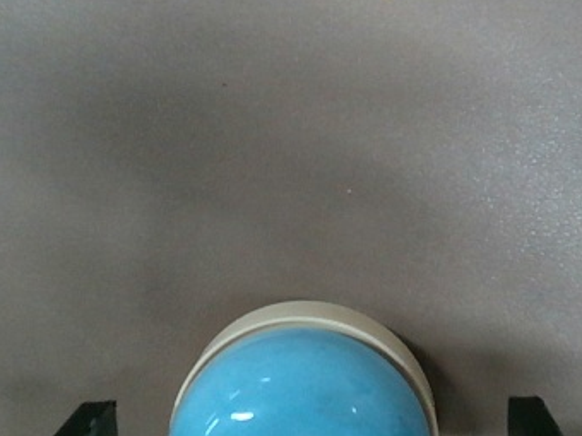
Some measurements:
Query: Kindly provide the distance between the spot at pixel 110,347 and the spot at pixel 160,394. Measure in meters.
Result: roughly 0.017 m
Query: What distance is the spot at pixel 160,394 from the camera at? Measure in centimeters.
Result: roughly 17.1 cm
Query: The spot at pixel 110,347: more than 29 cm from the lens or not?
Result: no
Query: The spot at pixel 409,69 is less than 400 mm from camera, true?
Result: yes
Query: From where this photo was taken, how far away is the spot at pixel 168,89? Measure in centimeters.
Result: roughly 16.1 cm
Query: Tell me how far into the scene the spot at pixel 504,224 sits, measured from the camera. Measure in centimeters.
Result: roughly 15.5 cm
